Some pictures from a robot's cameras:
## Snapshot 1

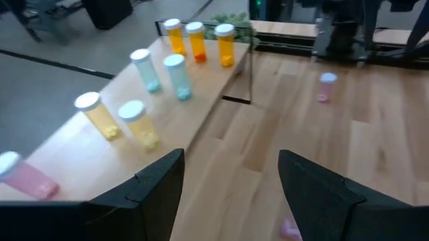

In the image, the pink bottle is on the left.
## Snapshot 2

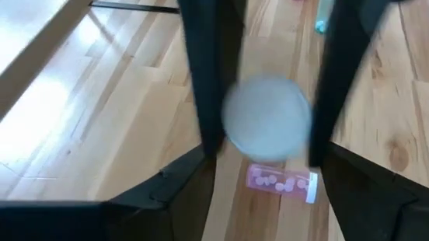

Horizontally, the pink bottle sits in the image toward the right.
